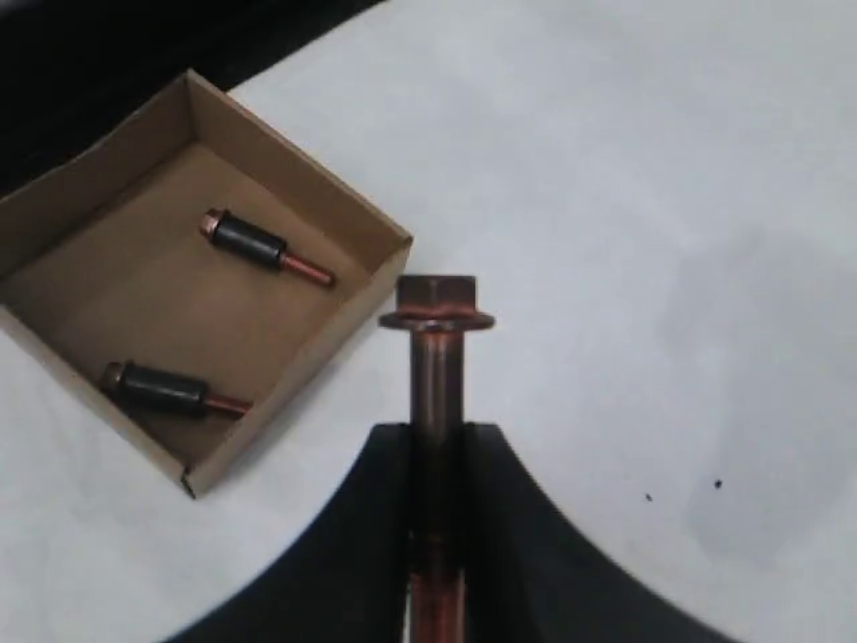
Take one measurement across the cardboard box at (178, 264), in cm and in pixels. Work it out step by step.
Real span ≈ 14.9 cm
Edge pixels: (68, 386), (289, 143)
Span in pixels = √((289 − 68)² + (386 − 143)²) = 328 px
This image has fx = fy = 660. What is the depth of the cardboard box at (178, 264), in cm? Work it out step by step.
Depth = focal length × real span / span in pixels = 660 × 14.9 / 328 = 30.0 cm
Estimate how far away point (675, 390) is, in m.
0.369
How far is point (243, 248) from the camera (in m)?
0.342
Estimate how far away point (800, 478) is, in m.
0.361
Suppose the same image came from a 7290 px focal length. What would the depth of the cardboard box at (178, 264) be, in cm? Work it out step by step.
Depth = focal length × real span / span in pixels = 7290 × 14.9 / 328 = 331.2 cm
